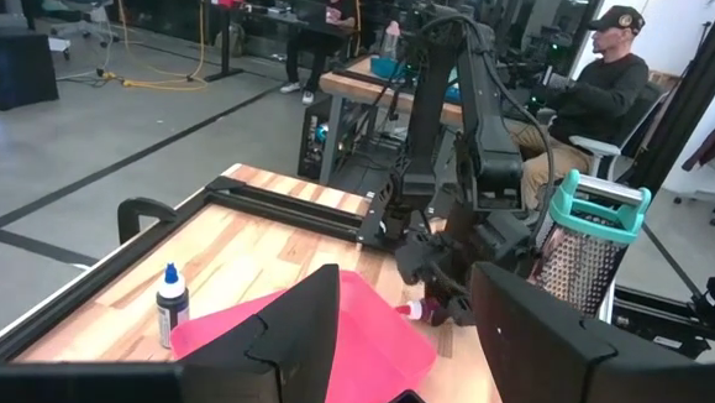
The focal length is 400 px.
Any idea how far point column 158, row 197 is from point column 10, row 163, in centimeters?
93 centimetres

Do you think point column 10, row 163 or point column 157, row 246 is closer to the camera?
point column 157, row 246

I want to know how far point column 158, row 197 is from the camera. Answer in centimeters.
243 centimetres

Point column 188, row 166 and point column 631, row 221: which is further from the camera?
point column 188, row 166

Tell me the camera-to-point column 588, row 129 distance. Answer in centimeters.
222 centimetres

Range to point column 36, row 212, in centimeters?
212 centimetres

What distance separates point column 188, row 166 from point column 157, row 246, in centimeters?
237 centimetres

